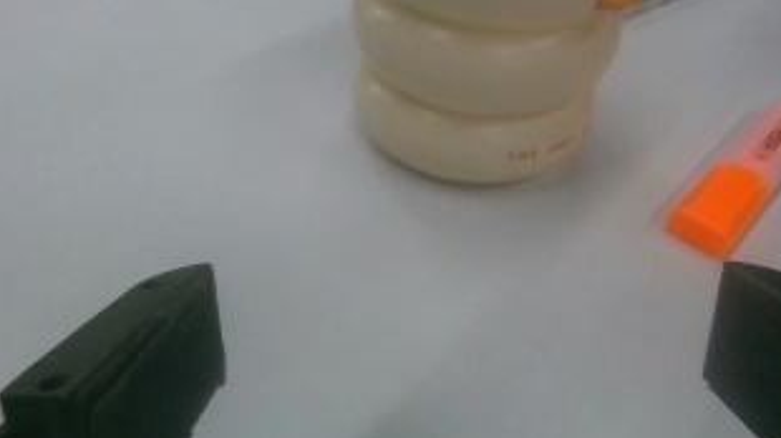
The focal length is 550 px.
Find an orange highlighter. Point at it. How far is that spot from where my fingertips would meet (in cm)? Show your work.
Where the fingertips would meet: at (457, 288), depth ≈ 11.4 cm
Orange highlighter: at (716, 210), depth ≈ 20.2 cm
Ahead = object depth − fingertip depth = 20.2 − 11.4 = 8.8 cm
Right of the fingertips ≈ 10.4 cm
Down from the fingertips ≈ -2.3 cm
Distance = √(ahead² + right² + down²) = √(8.8² + 10.4² + (-2.3)²) = 13.8 cm
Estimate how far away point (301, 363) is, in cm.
16.6
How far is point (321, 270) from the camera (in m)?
0.19
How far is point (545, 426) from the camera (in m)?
0.16
